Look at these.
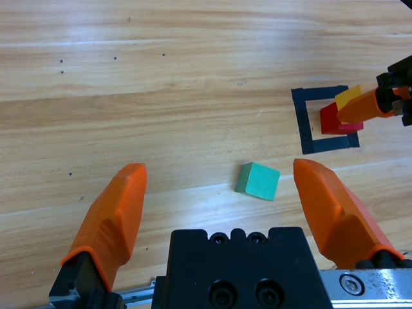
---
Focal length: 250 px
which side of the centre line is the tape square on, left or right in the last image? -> right
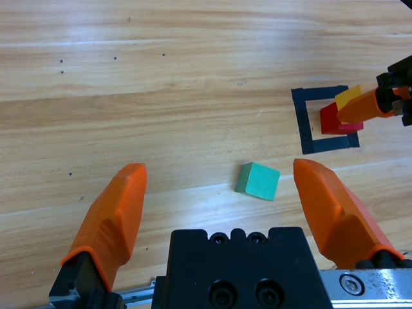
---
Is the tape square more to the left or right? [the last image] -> right
